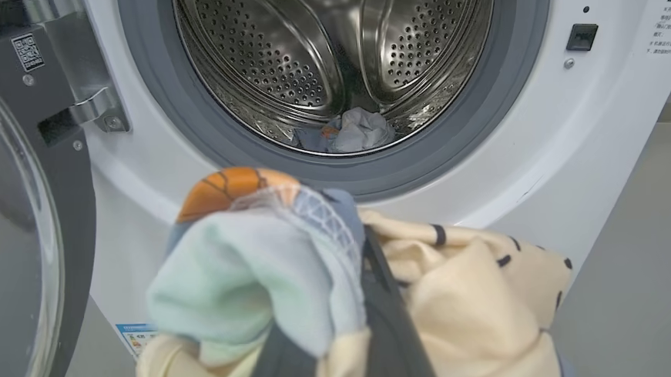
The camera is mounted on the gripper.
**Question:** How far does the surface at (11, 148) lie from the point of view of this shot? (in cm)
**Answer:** 15.3

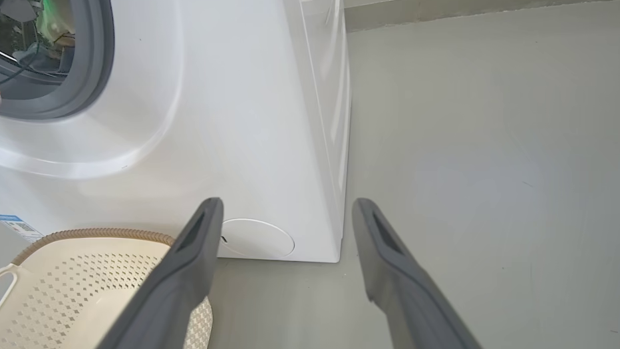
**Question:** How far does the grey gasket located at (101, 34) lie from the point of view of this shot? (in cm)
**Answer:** 23.1

